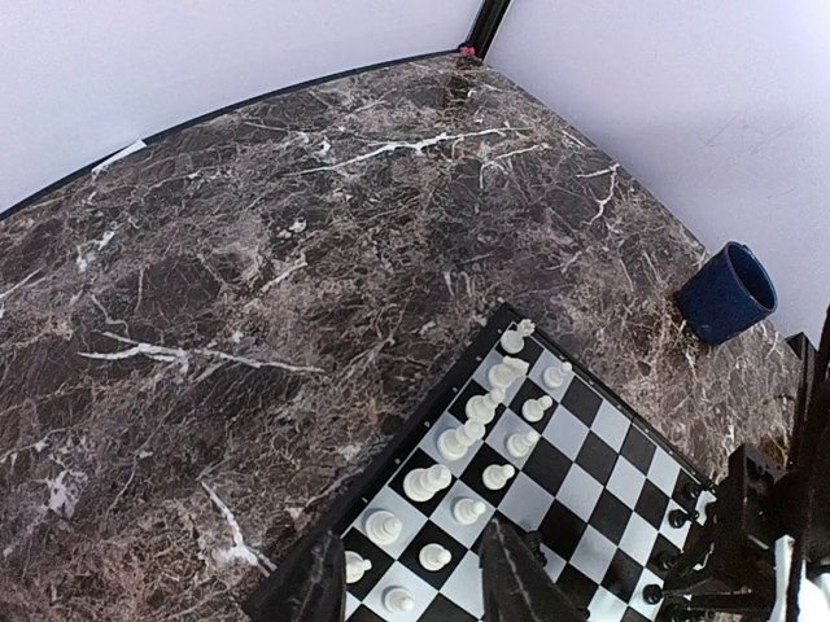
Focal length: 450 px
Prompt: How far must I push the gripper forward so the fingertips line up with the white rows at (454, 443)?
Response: 5.7 in.

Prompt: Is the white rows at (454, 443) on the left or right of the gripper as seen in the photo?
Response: Right.

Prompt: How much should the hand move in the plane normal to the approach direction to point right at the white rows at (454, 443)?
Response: Right: 1.1 in, down: 3.6 in.

